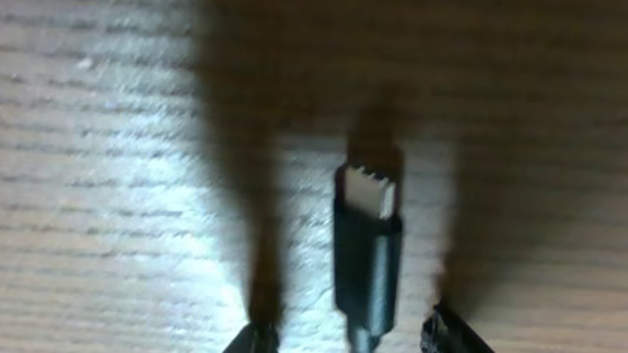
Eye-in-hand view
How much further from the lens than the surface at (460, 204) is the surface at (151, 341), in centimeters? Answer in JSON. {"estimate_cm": 2.2}
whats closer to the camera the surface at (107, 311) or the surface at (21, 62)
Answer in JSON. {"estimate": "surface at (21, 62)"}
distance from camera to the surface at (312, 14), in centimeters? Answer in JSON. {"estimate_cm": 6.0}
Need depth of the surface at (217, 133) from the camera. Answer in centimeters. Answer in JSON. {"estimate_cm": 7.0}
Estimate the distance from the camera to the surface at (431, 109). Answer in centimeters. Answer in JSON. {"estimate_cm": 6.7}
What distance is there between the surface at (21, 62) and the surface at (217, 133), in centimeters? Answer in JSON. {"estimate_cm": 2.7}
